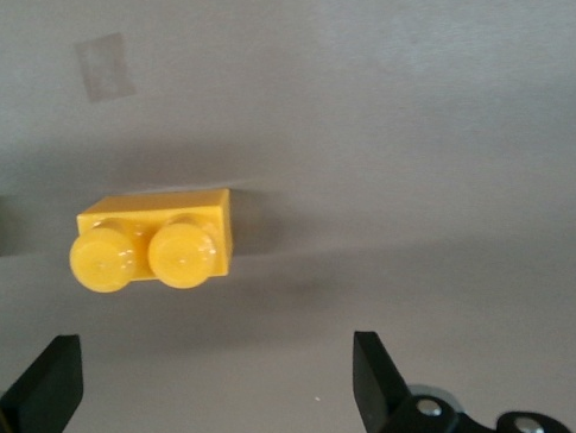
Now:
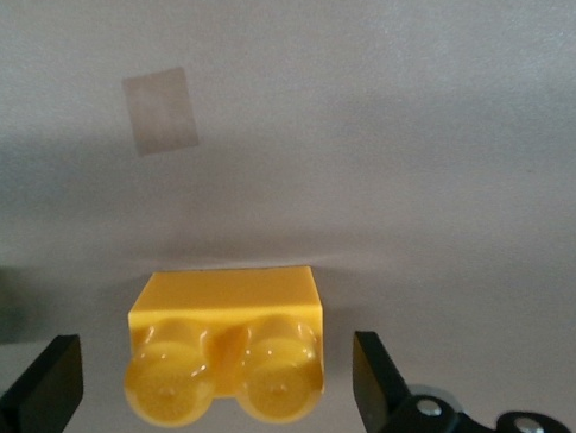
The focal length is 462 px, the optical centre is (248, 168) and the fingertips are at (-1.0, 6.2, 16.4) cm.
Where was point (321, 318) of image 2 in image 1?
[224, 218]
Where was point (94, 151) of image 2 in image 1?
[55, 101]
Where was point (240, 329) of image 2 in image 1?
[159, 226]
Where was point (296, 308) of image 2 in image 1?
[202, 209]
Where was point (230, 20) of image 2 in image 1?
out of view
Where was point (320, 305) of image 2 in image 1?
[221, 207]
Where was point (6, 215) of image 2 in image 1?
out of view
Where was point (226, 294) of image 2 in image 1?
[154, 205]
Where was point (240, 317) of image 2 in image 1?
[160, 216]
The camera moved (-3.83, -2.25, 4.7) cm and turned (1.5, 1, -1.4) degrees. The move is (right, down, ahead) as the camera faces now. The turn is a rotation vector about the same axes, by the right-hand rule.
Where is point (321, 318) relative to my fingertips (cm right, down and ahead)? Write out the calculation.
In image 1: (224, 218)
Lens distortion: small
Without the rotation = (224, 218) rotated by (-1.5, -1, 1.4) degrees = (214, 230)
Shift in x = 214 - 321 = -107 px
Pixels from centre = 214 - 248 = -34 px
Depth = (focal length * move right - pixels from centre * move ahead) / shift = (462 * (-3.83) - (-34) * 4.7) / (-107) = (-1769.46 - (-159.8)) / (-107) = -1609.66 / (-107) = 15.0 cm
Right of the camera = (x - centre x) * depth / focal length = (321 - 248) * 15.0 / 462 = 2.4 cm
Down from the camera = (y - centre y) * depth / focal length = (318 - 168) * 15.0 / 462 = 4.9 cm
Offset = (right, down, depth) - fingertips = (2.4, 4.9, 15.0) - (-1.0, 6.2, 16.4) = (3.4, -1.3, -1.4) cm
Would the fingertips close on that exact spot? maybe
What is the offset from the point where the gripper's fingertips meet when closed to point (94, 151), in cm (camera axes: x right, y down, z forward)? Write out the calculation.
In image 1: (55, 101)
Lens distortion: small
Without the rotation = (55, 101) rotated by (-1.5, -1, 1.4) degrees = (48, 108)
Shift in x = 48 - 94 = -46 px
Pixels from centre = 48 - 248 = -200 px
Depth = (focal length * move right - pixels from centre * move ahead) / shift = (462 * (-3.83) - (-200) * 4.7) / (-46) = (-1769.46 - (-940)) / (-46) = -829.46 / (-46) = 18.0 cm
Right of the camera = (x - centre x) * depth / focal length = (94 - 248) * 18.0 / 462 = -6.0 cm
Down from the camera = (y - centre y) * depth / focal length = (151 - 168) * 18.0 / 462 = -0.7 cm
Offset = (right, down, depth) - fingertips = (-6.0, -0.7, 18.0) - (-1.0, 6.2, 16.4) = (-5.0, -6.9, 1.6) cm
Would the fingertips close on that exact spot? no
